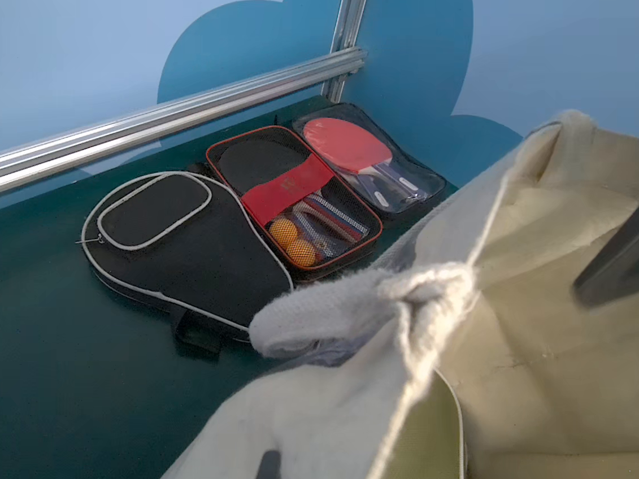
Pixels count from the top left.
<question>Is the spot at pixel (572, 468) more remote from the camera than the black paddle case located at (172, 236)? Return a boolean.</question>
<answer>False</answer>
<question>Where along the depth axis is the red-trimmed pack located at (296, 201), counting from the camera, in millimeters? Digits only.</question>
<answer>522</answer>
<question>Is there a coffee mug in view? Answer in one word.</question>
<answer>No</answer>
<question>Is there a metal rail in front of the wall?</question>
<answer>Yes, a silver metal rail runs along the wall.</answer>
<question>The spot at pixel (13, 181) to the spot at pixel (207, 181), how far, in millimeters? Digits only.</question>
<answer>227</answer>
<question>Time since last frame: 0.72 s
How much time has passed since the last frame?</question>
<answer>0.72 s have passed since the last frame.</answer>
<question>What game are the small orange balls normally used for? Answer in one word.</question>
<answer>Ping-pong</answer>
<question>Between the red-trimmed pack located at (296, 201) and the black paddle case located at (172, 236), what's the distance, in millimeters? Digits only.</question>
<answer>173</answer>
